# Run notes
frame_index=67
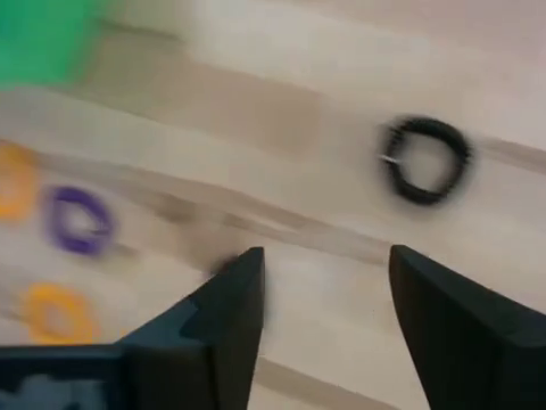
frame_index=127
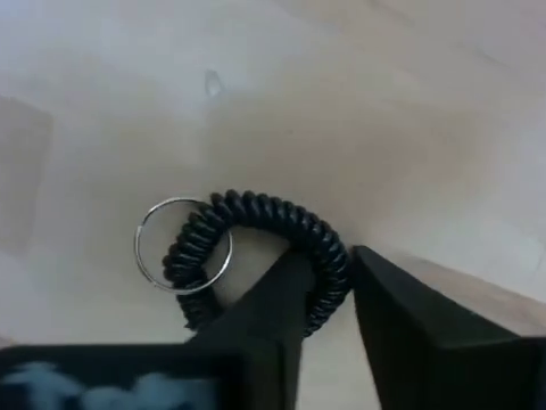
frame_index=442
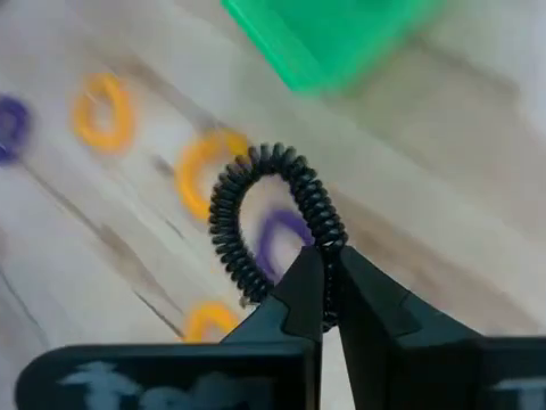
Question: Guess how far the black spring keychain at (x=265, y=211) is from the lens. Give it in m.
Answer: 0.226 metres

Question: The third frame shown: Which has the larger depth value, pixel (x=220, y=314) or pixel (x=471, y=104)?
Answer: Pixel (x=220, y=314)

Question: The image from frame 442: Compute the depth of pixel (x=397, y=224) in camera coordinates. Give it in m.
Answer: 0.196 metres

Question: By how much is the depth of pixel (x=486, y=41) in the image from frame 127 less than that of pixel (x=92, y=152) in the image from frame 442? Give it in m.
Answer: 0.190 metres

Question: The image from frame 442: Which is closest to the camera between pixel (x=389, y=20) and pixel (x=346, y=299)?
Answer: Pixel (x=346, y=299)

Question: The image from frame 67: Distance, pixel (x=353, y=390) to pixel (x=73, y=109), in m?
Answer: 0.270 metres

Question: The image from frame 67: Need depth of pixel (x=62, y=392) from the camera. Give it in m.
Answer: 0.037 metres

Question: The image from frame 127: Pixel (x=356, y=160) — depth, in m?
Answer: 0.099 metres

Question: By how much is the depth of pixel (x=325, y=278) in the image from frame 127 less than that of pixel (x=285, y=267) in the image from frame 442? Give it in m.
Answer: 0.117 metres

